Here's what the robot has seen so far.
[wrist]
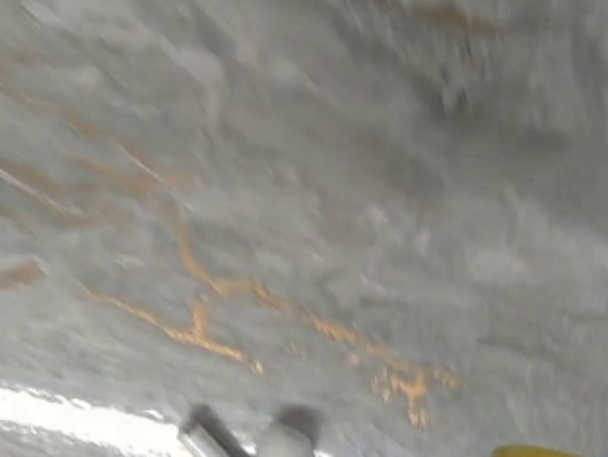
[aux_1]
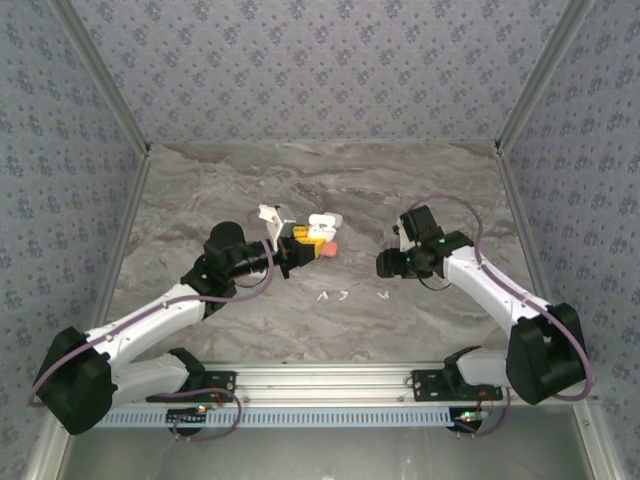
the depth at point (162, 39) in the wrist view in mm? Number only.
170
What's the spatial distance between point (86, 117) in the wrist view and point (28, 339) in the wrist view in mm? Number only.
58
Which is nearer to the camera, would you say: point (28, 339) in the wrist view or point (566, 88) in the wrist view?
point (566, 88) in the wrist view
